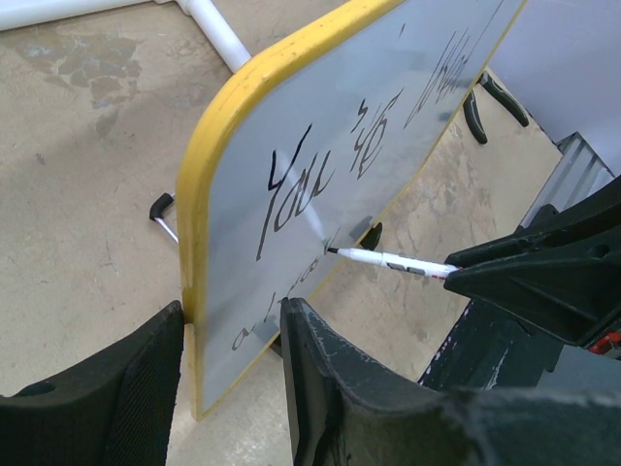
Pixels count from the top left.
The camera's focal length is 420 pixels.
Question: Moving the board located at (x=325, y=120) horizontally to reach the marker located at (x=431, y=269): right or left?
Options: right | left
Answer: right

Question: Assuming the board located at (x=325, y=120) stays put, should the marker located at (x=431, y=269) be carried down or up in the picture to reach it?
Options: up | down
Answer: up

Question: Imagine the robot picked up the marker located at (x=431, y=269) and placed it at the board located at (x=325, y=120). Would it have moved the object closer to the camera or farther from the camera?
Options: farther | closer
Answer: closer

